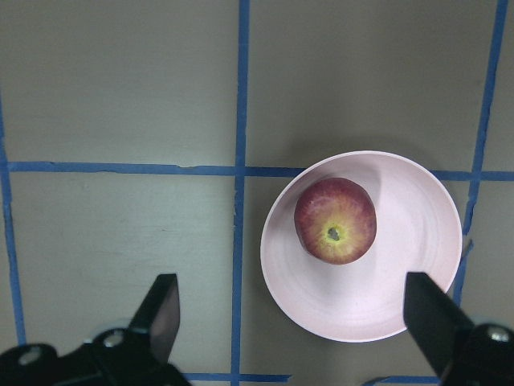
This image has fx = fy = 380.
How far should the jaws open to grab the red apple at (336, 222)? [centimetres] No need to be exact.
7
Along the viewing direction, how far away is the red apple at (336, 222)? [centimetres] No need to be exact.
32
